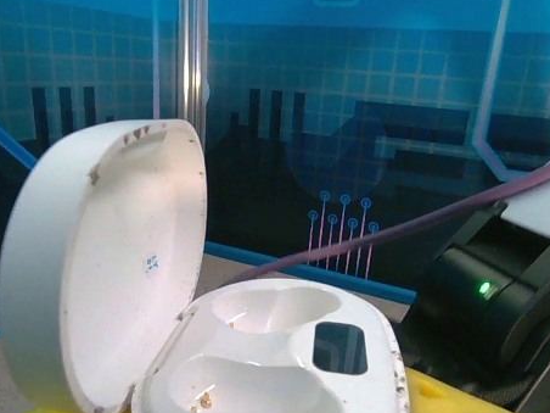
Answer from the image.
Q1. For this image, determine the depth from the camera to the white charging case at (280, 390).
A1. The camera is 0.065 meters from the white charging case at (280, 390).

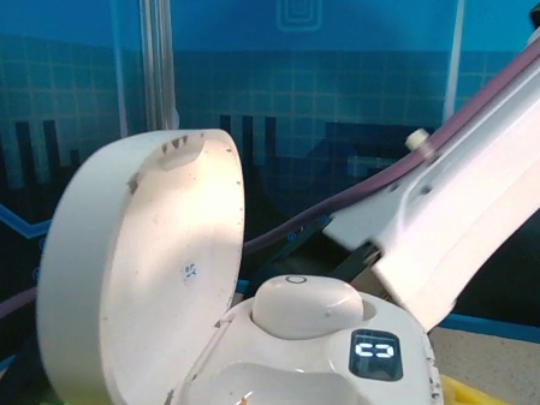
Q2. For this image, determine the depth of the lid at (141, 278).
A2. The camera is 0.074 meters from the lid at (141, 278).

